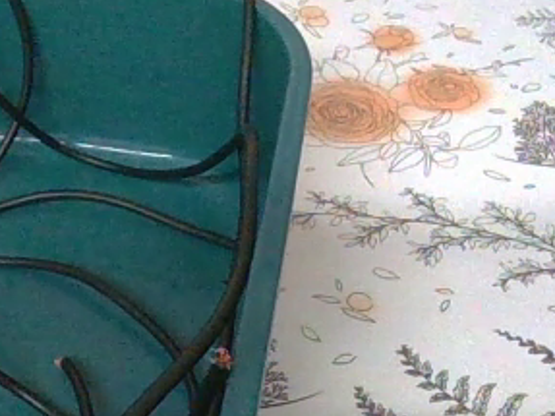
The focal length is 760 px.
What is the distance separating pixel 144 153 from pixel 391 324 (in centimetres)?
9.8

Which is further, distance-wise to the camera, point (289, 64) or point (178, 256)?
point (178, 256)

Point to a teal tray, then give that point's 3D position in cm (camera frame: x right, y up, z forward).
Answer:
[115,62], at (-5.1, 4.5, 23.8)

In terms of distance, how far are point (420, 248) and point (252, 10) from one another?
0.090 m

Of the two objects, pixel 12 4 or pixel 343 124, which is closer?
pixel 12 4

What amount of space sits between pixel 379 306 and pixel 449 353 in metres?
0.024

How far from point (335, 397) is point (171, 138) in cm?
10.1

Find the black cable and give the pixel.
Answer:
(248, 169)

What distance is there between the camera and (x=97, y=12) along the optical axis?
230 millimetres

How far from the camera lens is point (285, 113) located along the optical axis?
17.8 centimetres

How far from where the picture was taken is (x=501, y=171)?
0.899ft

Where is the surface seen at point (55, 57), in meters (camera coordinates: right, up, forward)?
(-0.071, 0.048, 0.239)

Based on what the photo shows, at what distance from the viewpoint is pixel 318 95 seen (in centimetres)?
30.1

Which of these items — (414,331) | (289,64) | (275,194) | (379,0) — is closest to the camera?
(275,194)

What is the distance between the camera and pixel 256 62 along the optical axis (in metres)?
0.212

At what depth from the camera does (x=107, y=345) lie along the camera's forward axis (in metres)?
0.203

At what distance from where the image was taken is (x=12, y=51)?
0.239 metres

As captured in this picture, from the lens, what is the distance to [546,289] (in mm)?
235

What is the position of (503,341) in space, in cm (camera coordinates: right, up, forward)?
(6.3, -3.8, 21.9)
